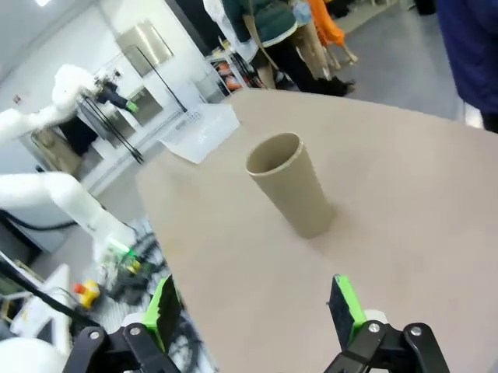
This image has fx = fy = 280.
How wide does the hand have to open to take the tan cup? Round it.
Around 7 cm across.
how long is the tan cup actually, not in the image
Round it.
around 17 cm
